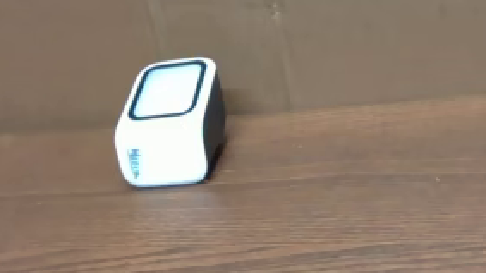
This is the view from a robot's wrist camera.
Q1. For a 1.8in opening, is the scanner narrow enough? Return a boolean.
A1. False

